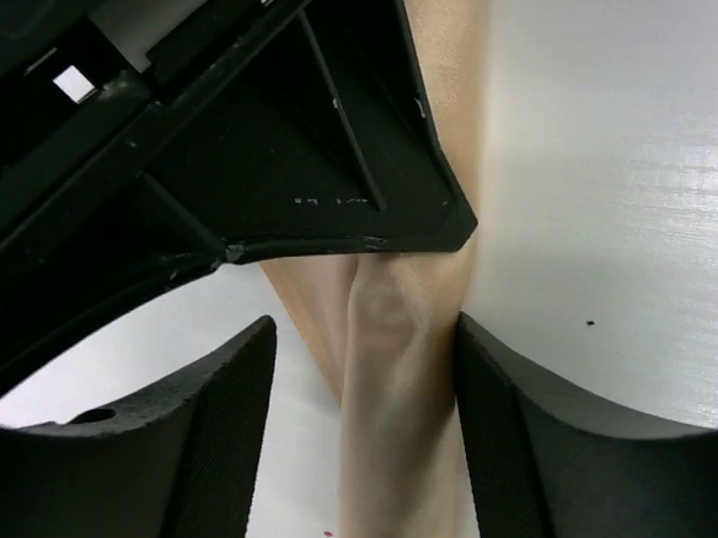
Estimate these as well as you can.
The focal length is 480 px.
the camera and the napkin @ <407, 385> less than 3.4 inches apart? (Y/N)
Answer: N
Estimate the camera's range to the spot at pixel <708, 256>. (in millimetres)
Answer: 118 millimetres
